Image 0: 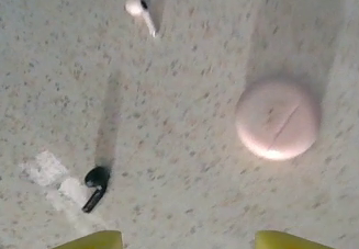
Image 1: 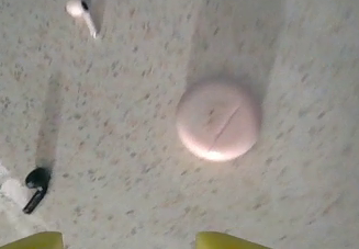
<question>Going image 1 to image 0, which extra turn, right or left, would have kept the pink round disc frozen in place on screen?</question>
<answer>right</answer>
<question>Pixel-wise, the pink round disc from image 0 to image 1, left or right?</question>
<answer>left</answer>
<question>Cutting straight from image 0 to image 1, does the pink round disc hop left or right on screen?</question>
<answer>left</answer>
